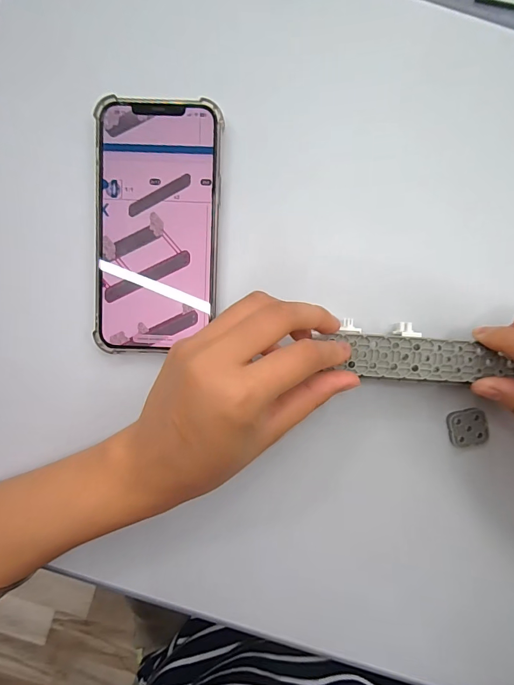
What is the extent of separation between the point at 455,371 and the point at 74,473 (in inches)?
9.05

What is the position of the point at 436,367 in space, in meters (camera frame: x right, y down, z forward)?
(0.108, 0.015, 0.226)

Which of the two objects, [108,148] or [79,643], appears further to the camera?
[79,643]

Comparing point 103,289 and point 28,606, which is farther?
point 28,606

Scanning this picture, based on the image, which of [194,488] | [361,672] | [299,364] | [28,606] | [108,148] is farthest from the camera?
[28,606]

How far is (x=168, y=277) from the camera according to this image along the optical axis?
250 millimetres

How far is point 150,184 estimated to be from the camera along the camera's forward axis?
0.801 ft

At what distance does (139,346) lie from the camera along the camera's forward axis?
0.255m

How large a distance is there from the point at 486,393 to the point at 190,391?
17.1 centimetres

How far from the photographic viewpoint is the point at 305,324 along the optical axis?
0.199 meters

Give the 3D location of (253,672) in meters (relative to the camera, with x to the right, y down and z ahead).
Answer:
(-0.003, 0.246, 0.281)

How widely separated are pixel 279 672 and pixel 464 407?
240 mm

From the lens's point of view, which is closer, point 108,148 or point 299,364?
point 299,364

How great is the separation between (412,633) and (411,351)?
0.221 meters

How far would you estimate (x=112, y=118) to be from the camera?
0.792 feet

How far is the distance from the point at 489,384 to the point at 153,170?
244mm

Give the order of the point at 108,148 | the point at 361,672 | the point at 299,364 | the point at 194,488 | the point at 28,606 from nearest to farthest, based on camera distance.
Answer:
the point at 299,364, the point at 194,488, the point at 108,148, the point at 361,672, the point at 28,606

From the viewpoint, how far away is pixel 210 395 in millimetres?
168

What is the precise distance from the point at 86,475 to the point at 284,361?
13.0cm

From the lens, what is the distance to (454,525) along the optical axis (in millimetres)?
275

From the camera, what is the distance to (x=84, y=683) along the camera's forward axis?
100.0cm

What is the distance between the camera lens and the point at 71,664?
98.6cm

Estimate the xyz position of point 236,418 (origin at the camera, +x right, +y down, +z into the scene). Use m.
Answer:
(-0.009, 0.034, 0.167)
